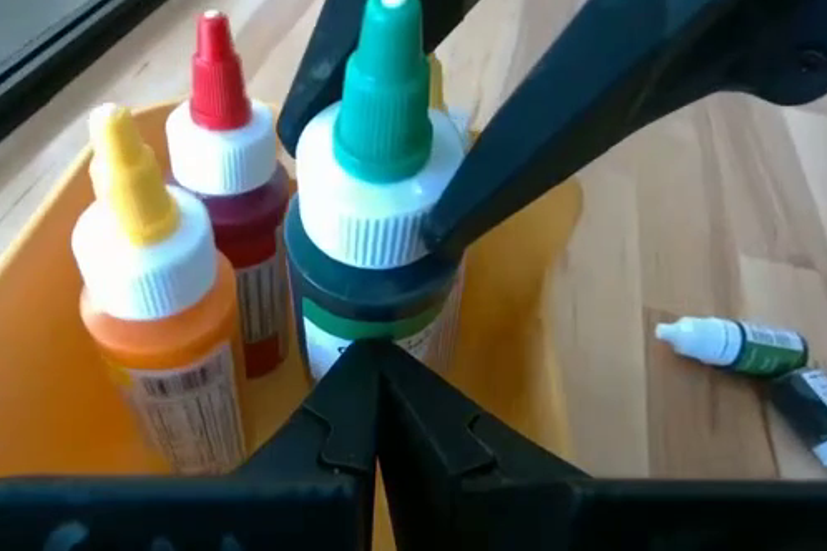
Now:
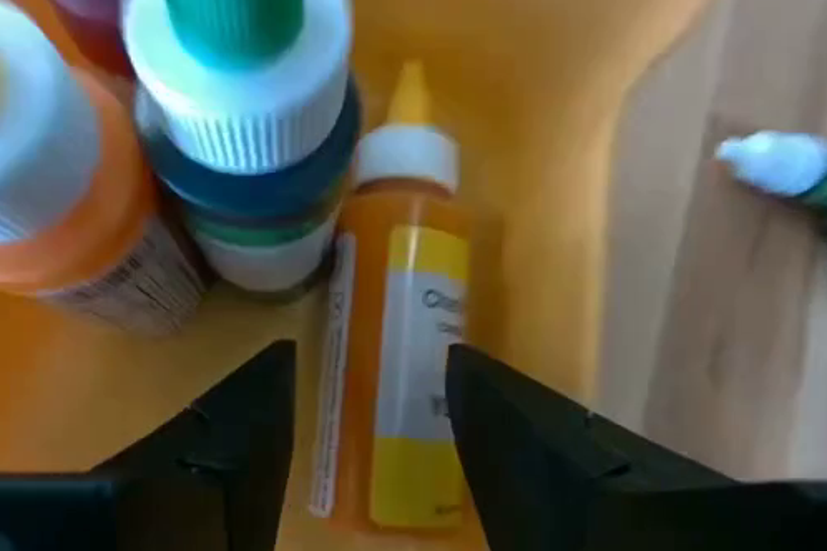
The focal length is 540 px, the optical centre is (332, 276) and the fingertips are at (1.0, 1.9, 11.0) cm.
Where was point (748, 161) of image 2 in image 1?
[680, 339]
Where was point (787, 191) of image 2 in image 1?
[720, 360]
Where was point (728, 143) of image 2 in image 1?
[660, 326]
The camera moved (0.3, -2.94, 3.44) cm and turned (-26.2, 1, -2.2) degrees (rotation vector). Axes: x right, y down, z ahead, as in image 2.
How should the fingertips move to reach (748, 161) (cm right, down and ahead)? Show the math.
Match in image 1: (680, 339)
Lens distortion: small
Without the rotation = (680, 339) rotated by (26.2, -1, 2.2) degrees = (685, 99)
Disparity in x = 685 - 748 = -63 px
Pixels from centre = 685 - 332 = 353 px
Depth = (focal length * move right - pixels from centre * move ahead) / disparity = (540 * 0.3 - 353 * 3.44) / (-63) = (162 - 1214.32) / (-63) = -1052.32 / (-63) = 16.7 cm
Right of the camera ≈ 13.1 cm
Down from the camera ≈ -3.6 cm
From the fingertips = (right, down, depth) - fingertips = (13.1, -3.6, 16.7) - (1.0, 1.9, 11.0) = (12.1, -5.5, 5.7) cm
Between the fingers? no
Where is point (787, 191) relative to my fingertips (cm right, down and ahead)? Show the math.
Match in image 1: (720, 360)
Lens distortion: small
Without the rotation = (720, 360) rotated by (26.2, -1, 2.2) degrees = (718, 123)
Disparity in x = 718 - 787 = -69 px
Pixels from centre = 718 - 332 = 386 px
Depth = (focal length * move right - pixels from centre * move ahead) / disparity = (540 * 0.3 - 386 * 3.44) / (-69) = (162 - 1327.84) / (-69) = -1165.84 / (-69) = 16.9 cm
Right of the camera ≈ 14.5 cm
Down from the camera ≈ -2.7 cm
From the fingertips = (right, down, depth) - fingertips = (14.5, -2.7, 16.9) - (1.0, 1.9, 11.0) = (13.5, -4.6, 5.9) cm
Between the fingers? no
